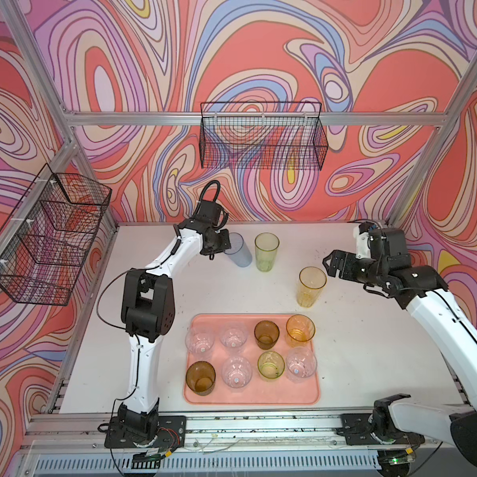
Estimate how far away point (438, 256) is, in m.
0.979
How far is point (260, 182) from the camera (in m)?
1.131
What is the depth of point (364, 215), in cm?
125.8
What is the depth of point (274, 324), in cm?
85.4
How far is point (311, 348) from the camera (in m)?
0.884
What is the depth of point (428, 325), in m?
0.497
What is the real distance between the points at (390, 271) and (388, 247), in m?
0.048
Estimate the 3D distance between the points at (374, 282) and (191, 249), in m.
0.413
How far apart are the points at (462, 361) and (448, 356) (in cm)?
2.8
